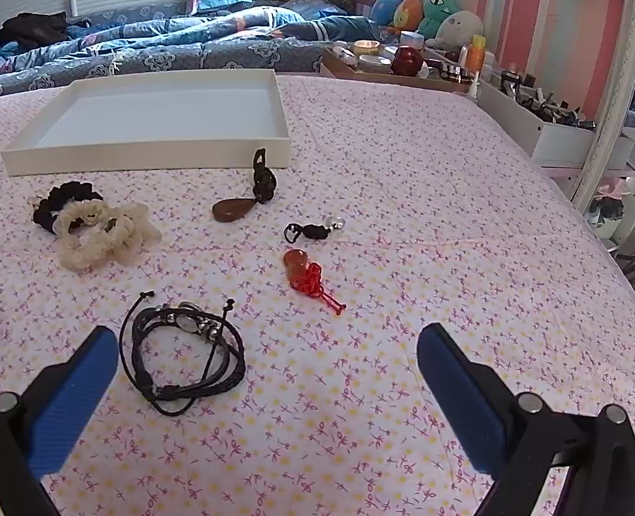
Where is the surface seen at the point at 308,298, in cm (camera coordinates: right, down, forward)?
(-0.6, 2.8, 24.8)

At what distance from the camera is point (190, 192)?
0.314 meters

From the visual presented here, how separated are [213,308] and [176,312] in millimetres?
30

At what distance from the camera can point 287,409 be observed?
0.189m

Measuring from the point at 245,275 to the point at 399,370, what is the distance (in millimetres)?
124

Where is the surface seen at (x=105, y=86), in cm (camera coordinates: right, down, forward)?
(-33.0, -26.9, 45.3)

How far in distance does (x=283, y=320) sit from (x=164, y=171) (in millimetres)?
209

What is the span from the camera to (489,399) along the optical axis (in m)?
0.075

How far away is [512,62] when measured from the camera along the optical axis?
2.931 ft

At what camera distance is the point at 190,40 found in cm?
121.7

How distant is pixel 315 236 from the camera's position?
0.288 metres

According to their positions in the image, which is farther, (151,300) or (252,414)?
(151,300)

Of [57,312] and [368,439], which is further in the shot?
[57,312]

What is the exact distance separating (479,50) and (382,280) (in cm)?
79.5

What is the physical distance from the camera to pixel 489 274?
0.934 ft

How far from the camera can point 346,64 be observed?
2.298ft

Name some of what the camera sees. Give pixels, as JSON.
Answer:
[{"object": "black bracelet", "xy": [183, 357]}]

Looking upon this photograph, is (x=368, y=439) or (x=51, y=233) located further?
(x=51, y=233)
